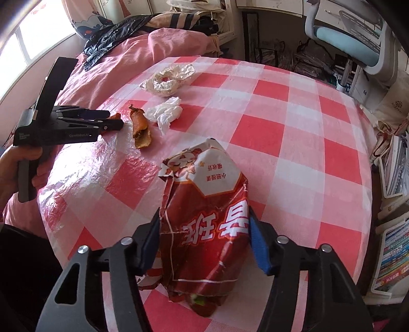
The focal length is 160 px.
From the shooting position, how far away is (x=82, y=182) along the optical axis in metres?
0.173

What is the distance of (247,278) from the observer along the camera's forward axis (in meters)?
0.097

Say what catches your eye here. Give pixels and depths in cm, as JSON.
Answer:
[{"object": "red snack bag", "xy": [207, 219], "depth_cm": 10.4}]

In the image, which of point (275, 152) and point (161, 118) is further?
point (161, 118)

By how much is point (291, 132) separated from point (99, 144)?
27.6 cm

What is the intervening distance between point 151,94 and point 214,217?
252mm

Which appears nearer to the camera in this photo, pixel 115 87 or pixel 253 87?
pixel 253 87

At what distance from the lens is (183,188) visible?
104 millimetres

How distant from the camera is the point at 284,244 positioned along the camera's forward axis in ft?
0.226

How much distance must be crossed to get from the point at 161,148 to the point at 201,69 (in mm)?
216

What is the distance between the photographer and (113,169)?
0.574ft

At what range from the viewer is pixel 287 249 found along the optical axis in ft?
0.214

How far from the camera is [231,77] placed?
0.808 feet

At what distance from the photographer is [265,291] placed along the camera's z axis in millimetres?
88

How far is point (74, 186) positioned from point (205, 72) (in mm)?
309

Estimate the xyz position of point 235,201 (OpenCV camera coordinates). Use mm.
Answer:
(22, 21, 107)

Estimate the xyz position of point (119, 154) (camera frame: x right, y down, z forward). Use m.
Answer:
(-0.114, -0.024, 0.188)

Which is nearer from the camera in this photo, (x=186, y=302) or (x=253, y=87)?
(x=186, y=302)
